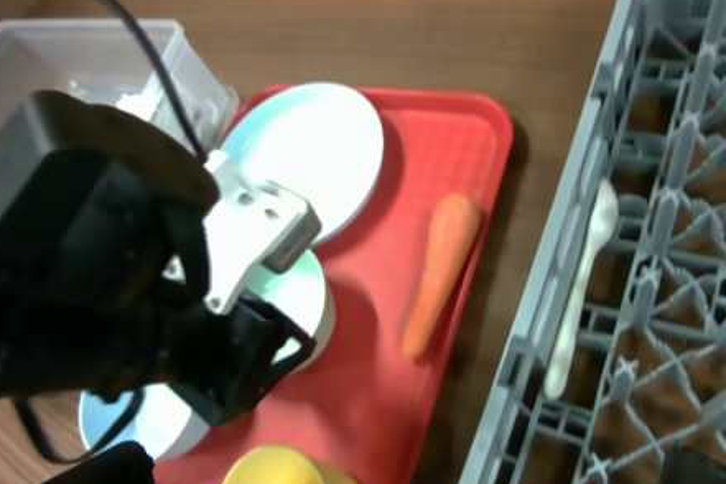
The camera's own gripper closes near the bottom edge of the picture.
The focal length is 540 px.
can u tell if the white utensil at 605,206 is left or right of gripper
right

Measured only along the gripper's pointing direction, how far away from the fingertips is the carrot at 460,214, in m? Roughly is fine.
0.31 m

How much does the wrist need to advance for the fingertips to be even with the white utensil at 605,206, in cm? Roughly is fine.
28 cm

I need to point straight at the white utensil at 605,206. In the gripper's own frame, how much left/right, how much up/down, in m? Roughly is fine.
right by 0.13 m / down by 0.04 m

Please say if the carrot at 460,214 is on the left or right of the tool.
right

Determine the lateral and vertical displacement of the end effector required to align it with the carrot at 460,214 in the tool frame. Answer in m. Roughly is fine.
right by 0.04 m / down by 0.06 m

